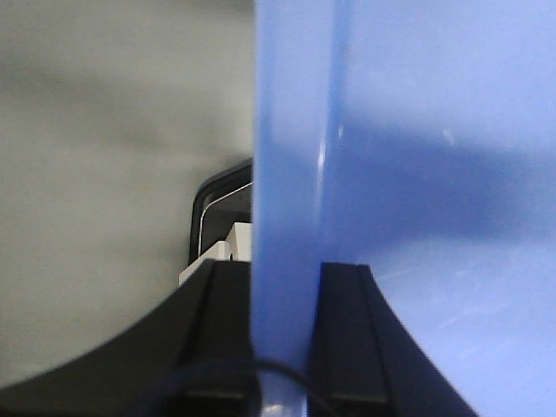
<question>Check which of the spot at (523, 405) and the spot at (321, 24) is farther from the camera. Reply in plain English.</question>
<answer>Comparing the spot at (321, 24) and the spot at (523, 405), the more distant object is the spot at (523, 405).</answer>
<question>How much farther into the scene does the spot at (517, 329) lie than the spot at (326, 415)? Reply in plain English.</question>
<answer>Compared with the spot at (326, 415), the spot at (517, 329) is farther from the lens by 74 millimeters.</answer>
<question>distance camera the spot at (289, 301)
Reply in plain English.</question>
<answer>Looking through the camera, the spot at (289, 301) is about 91 millimeters away.</answer>
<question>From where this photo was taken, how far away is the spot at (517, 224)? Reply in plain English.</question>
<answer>Measured from the camera, the spot at (517, 224) is 139 millimeters away.</answer>
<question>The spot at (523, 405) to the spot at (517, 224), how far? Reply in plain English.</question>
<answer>The straight-line distance between the spot at (523, 405) and the spot at (517, 224) is 68 millimeters.</answer>
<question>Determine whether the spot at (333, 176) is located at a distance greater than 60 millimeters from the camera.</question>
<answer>Yep.</answer>
